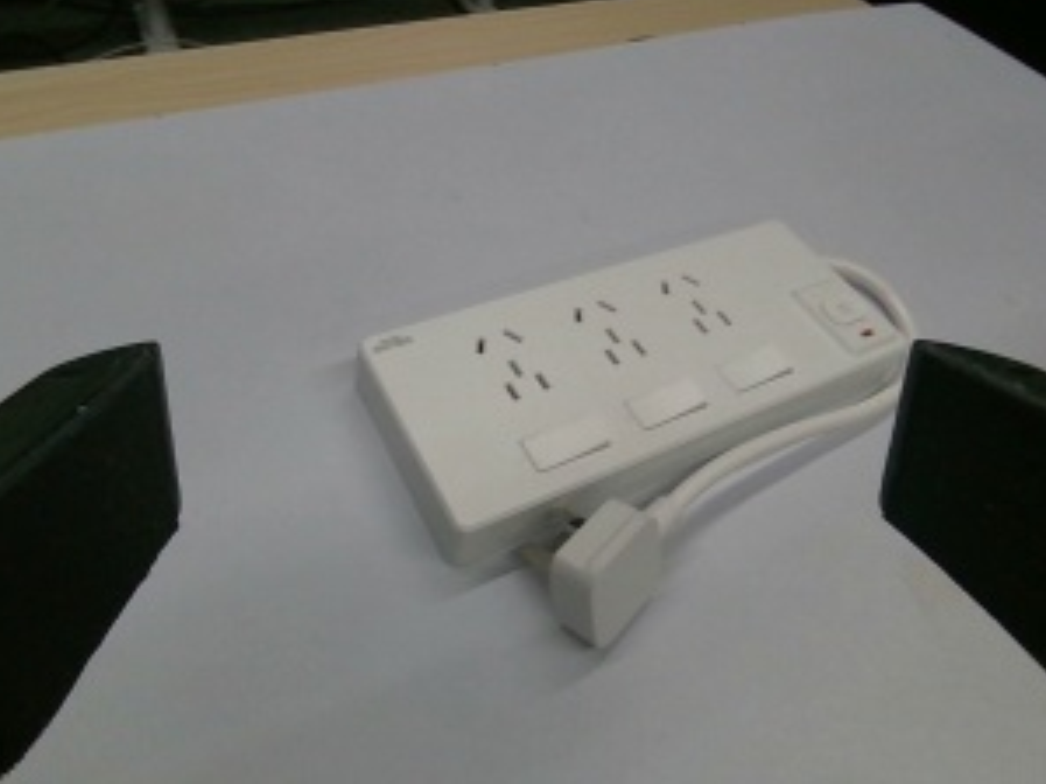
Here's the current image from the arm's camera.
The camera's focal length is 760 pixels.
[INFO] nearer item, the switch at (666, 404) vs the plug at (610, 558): The plug
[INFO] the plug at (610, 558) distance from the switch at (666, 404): 2.9 in
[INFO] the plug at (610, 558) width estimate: 1.7 in
